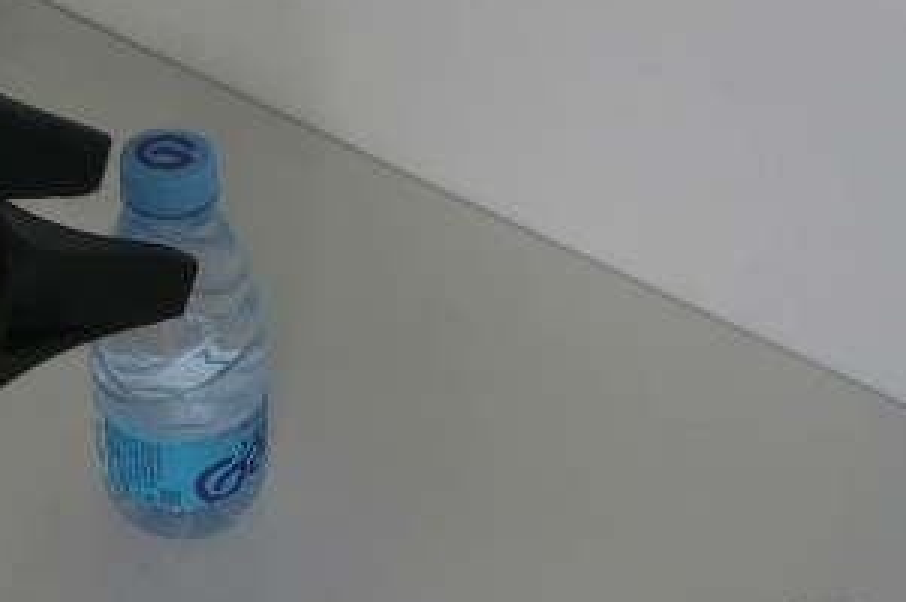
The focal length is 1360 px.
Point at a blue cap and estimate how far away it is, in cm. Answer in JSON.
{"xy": [170, 179], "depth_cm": 43.8}
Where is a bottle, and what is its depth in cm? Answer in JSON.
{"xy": [176, 368], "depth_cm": 47.1}
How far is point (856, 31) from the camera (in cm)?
52.4
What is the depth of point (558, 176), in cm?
65.6
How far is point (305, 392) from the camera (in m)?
0.600
